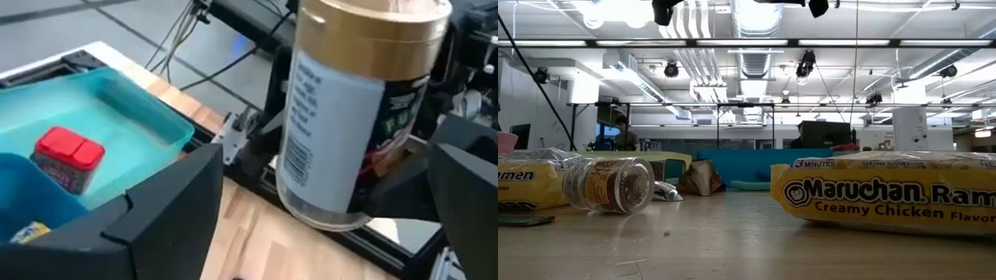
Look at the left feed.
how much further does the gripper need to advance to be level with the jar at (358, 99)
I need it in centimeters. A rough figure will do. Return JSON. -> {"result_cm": 4}
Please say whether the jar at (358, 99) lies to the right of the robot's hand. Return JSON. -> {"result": true}
